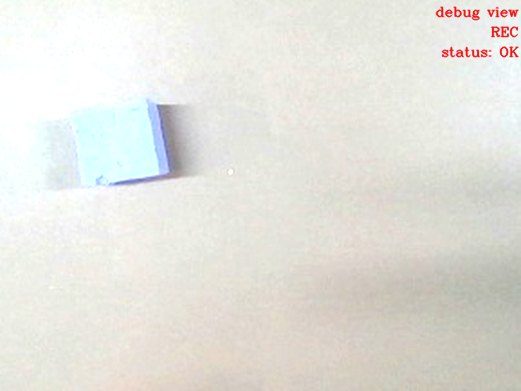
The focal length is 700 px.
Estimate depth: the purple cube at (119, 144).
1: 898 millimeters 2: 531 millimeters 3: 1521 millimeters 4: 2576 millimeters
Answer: 2
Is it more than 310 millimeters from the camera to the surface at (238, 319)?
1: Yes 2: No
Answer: 1
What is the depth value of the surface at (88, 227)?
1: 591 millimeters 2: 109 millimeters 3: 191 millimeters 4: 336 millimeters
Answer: 1
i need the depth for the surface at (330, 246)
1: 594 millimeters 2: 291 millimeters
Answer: 1
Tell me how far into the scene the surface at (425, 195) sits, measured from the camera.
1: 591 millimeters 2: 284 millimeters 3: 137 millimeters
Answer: 1
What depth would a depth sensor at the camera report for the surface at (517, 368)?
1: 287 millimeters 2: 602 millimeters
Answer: 2
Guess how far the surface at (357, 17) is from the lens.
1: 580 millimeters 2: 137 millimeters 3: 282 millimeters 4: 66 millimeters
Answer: 1
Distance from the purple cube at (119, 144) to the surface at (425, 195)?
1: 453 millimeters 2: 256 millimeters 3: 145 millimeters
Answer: 2
